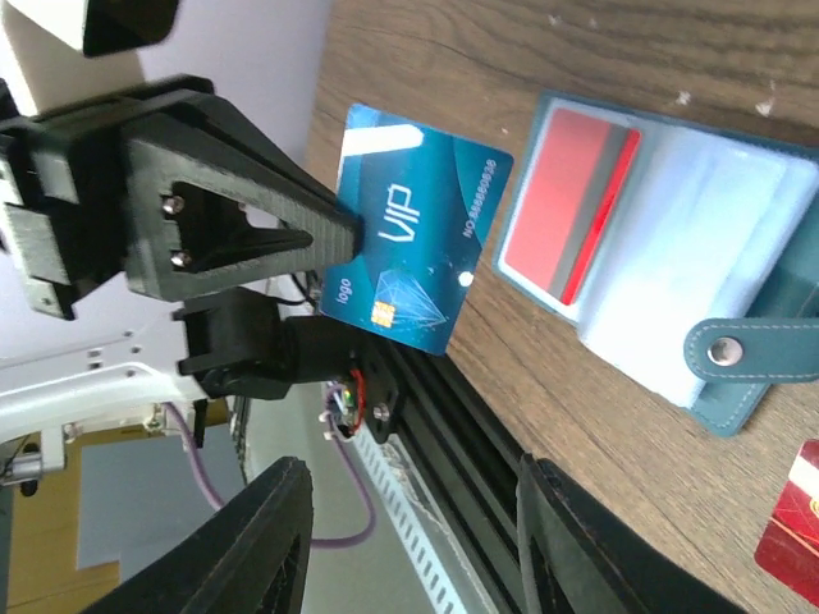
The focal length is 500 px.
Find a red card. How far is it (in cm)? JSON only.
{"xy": [786, 555], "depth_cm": 17.7}
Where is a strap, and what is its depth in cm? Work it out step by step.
Position in the image: (746, 351)
Edges: (751, 319), (751, 381)
Span in pixels = 381 - 319 = 62 px
Real span ≈ 2.0 cm
Depth = focal length × real span / span in pixels = 500 × 2.0 / 62 = 16.1 cm
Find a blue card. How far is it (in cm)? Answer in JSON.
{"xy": [425, 186], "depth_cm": 15.9}
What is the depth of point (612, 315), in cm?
21.7
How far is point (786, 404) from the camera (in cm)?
17.6
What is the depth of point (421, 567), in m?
0.39
